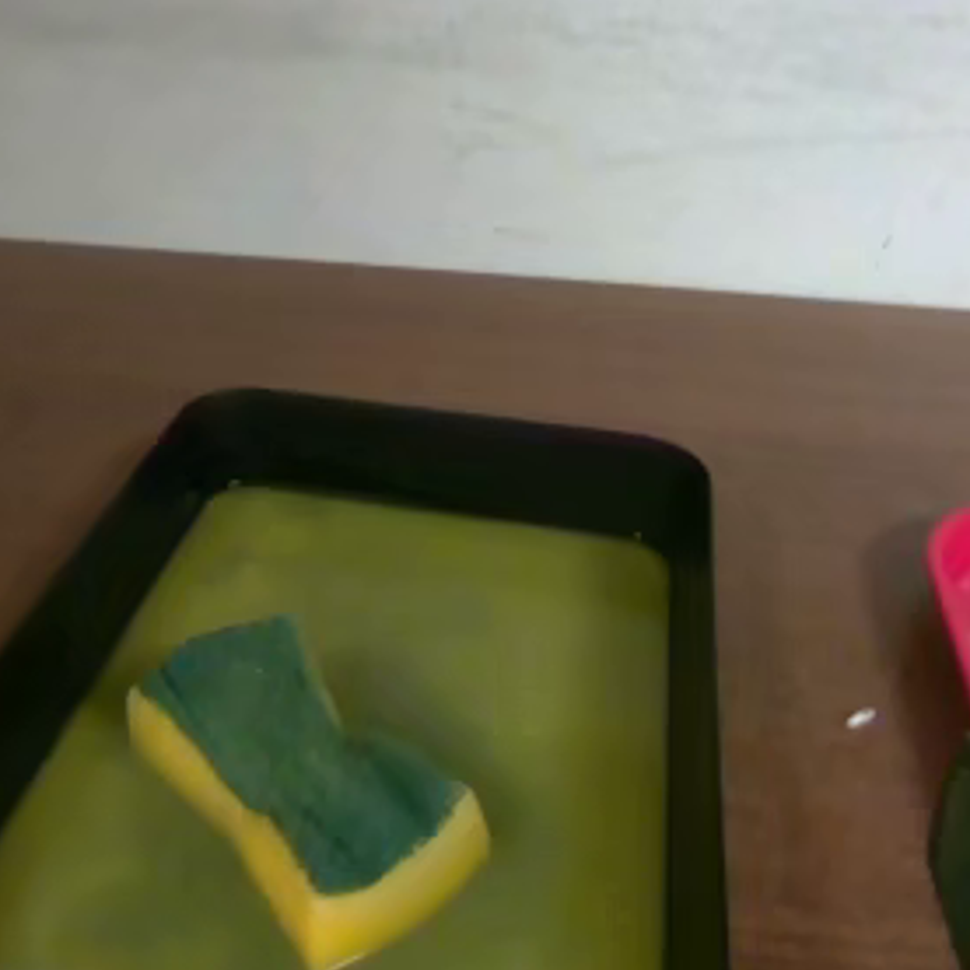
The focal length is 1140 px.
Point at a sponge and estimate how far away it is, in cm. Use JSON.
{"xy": [355, 828], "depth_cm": 27.0}
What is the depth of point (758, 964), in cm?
26.9
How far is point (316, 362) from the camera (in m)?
0.53
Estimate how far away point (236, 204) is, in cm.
63.1
